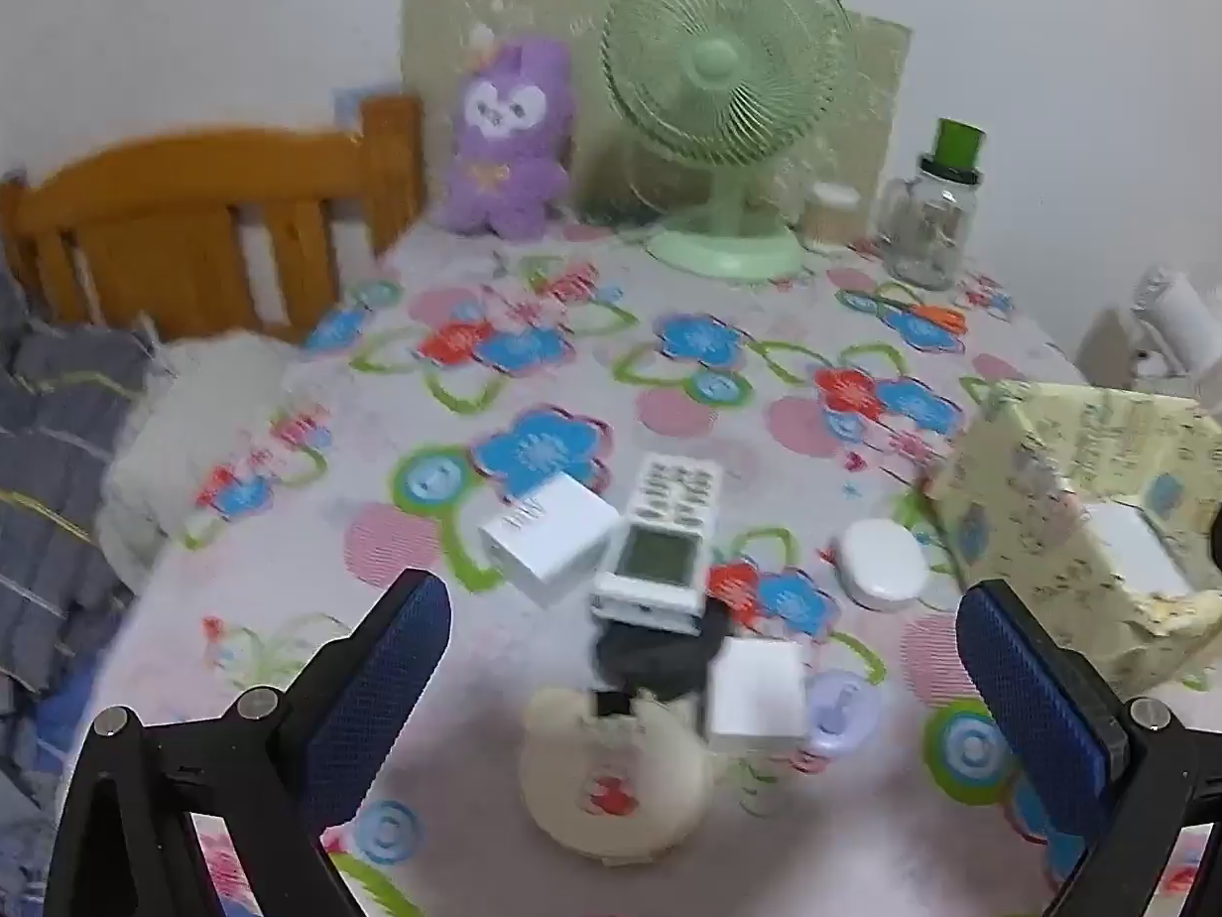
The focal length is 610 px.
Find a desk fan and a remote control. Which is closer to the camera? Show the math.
Desk fan: at (729, 44), depth ≈ 42.3 cm
Remote control: at (652, 577), depth ≈ 25.4 cm
Compare the depths: 25.4 < 42.3
Closer: remote control
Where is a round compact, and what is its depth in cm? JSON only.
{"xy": [883, 568], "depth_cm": 28.7}
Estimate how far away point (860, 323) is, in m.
0.552
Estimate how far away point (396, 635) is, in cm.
8.2
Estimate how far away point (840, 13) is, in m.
0.415
